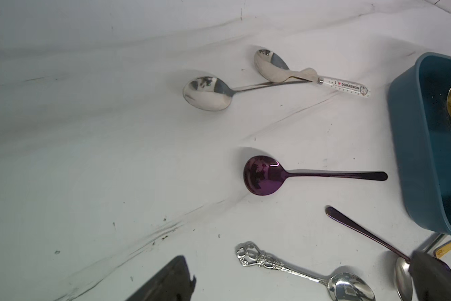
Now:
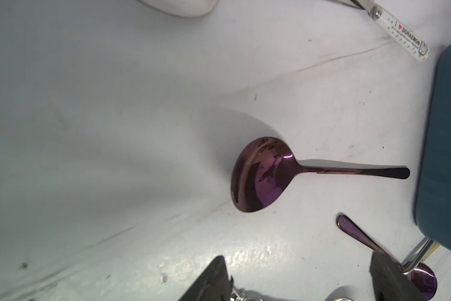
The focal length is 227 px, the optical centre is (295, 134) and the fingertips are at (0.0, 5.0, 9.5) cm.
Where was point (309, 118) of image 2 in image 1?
[289, 145]
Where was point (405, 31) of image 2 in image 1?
[344, 84]
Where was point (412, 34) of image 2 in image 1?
[352, 84]
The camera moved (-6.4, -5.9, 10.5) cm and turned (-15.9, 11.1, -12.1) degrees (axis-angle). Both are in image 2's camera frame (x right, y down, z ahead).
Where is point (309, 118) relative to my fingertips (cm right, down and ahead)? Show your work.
In image 1: (289, 145)
Lens distortion: small
Corrected for the turn = (289, 145) rotated by (15.9, -11.1, 12.1) degrees = (248, 74)
Parallax in x = 248 - 309 = -61 px
Pixels from centre = 248 - 295 = -47 px
Depth = (focal length · move right - pixels from centre · move ahead) / parallax = (227 · (-6.4) - (-47) · 10.5) / (-61) = (-1452.8 - (-493.5)) / (-61) = -959.3 / (-61) = 15.7 cm
Right of the camera = (x - centre x) · depth / focal length = (309 - 295) · 15.7 / 227 = 1.0 cm
Down from the camera = (y - centre y) · depth / focal length = (118 - 134) · 15.7 / 227 = -1.1 cm
From the fingertips = (right, down, depth) - fingertips = (1.0, -1.1, 15.7) - (0.0, 5.0, 9.5) = (1.0, -6.1, 6.2) cm
Between the fingers? no
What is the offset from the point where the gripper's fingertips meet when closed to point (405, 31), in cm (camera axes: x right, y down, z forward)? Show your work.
In image 1: (344, 84)
Lens distortion: small
Corrected for the turn = (344, 84) rotated by (15.9, -11.1, 12.1) degrees = (319, 23)
Parallax in x = 319 - 405 = -86 px
Pixels from centre = 319 - 295 = 24 px
Depth = (focal length · move right - pixels from centre · move ahead) / parallax = (227 · (-6.4) - 24 · 10.5) / (-86) = (-1452.8 - 252) / (-86) = -1704.8 / (-86) = 19.8 cm
Right of the camera ≈ 9.5 cm
Down from the camera ≈ -8.5 cm
From the fingertips = (right, down, depth) - fingertips = (9.5, -8.5, 19.8) - (0.0, 5.0, 9.5) = (9.5, -13.5, 10.3) cm
Between the fingers? no
